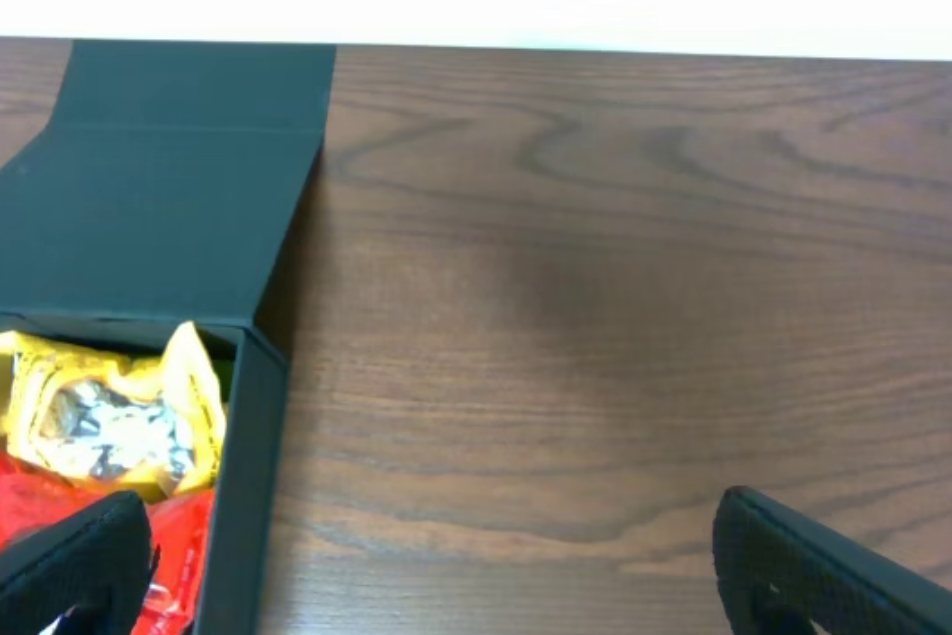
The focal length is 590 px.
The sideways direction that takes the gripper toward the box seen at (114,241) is left.
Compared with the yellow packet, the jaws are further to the right in the image.
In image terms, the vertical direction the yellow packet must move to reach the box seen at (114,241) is up.
